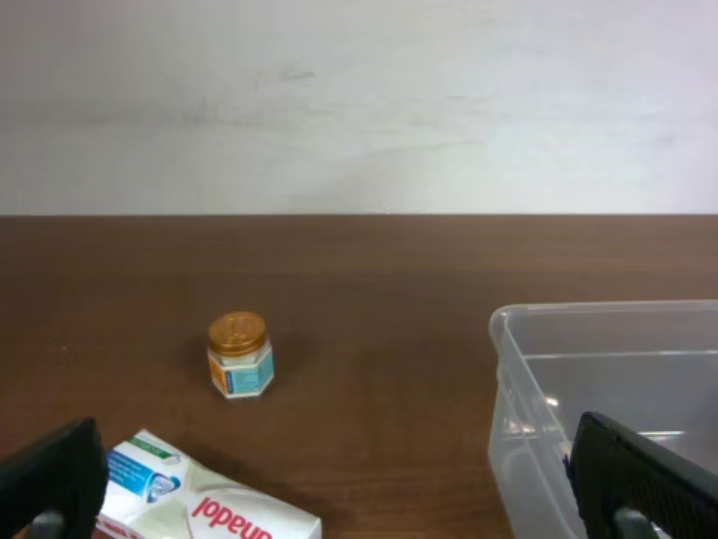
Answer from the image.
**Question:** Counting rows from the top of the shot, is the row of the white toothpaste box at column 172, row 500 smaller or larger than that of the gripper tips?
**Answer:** larger

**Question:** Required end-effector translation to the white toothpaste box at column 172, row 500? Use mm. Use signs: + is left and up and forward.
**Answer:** [+83, -135, +93]

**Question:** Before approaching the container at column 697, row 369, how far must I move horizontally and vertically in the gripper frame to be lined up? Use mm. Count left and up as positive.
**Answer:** [-213, -107]

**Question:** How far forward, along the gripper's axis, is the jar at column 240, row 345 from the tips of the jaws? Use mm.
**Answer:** 198

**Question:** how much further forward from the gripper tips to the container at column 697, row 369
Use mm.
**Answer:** 162

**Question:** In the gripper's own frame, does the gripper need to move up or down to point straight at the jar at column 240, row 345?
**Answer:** down

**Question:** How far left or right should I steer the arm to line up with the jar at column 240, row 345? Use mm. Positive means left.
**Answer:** +68

